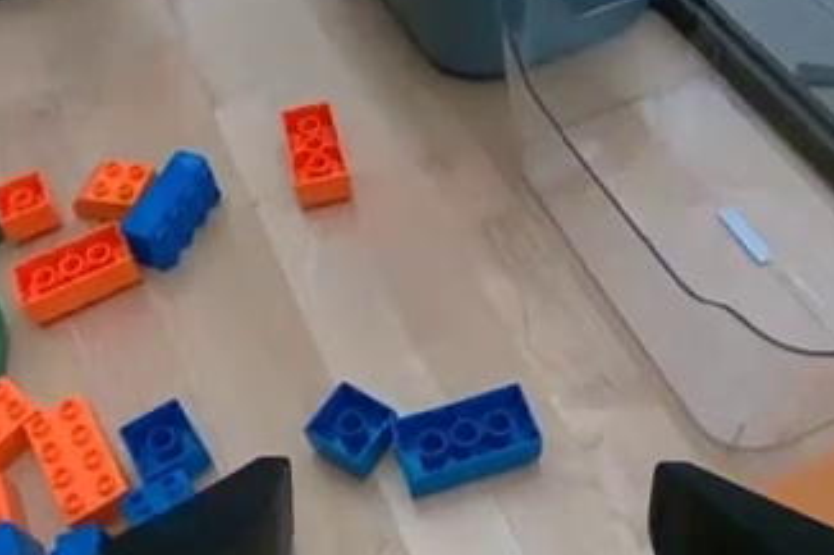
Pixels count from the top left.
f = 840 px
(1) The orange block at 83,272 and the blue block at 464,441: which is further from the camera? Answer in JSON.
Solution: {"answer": "orange block"}
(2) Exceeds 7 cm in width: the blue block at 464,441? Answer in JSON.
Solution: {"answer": false}
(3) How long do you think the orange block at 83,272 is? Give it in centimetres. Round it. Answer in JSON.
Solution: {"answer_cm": 6}
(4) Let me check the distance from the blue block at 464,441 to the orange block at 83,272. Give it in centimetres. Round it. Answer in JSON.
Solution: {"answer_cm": 23}
